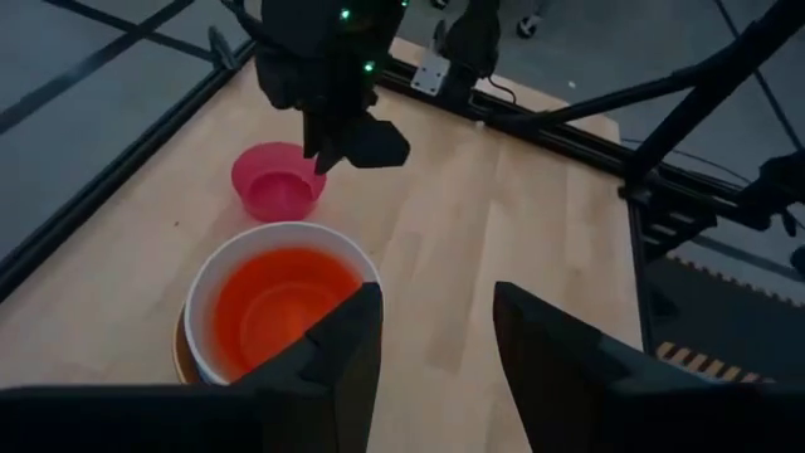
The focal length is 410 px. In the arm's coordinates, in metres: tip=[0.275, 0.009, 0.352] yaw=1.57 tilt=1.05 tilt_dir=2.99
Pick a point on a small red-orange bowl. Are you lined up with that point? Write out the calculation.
Small red-orange bowl: at (278, 308)
Going straight down, the gripper lands: below the image
Error right in the image: about -0.063 m
Error up in the image: about 0.121 m
Image right, in the arm's axes = (cos(yaw), sin(yaw)) = (cos(1.57), sin(1.57)) = (0.001, 1.000)
Image up, in the arm's axes = (-sin(yaw), cos(yaw)) = (-1.000, 0.001)
Move = error right * image right + error up * image up = -0.063 * (0.001, 1.000) + 0.121 * (-1.000, 0.001) = (-0.121, -0.063) m
Goal = tip + move = (0.275, 0.009) + (-0.121, -0.063) = (0.154, -0.054) m
Distance to move = sqrt((-0.121)^2 + (-0.063)^2) = 0.136 m
Lined up (within 0.02 m)? 0.136 >= 0.02, so no
